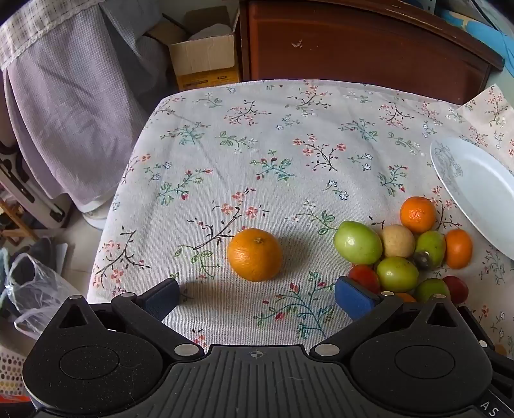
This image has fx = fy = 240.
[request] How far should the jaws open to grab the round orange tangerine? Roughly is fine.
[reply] The round orange tangerine: about 34 millimetres.
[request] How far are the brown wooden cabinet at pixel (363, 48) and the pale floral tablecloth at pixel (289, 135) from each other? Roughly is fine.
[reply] Roughly 190 millimetres.
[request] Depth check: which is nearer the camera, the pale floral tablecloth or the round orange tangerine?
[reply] The round orange tangerine, it seems.
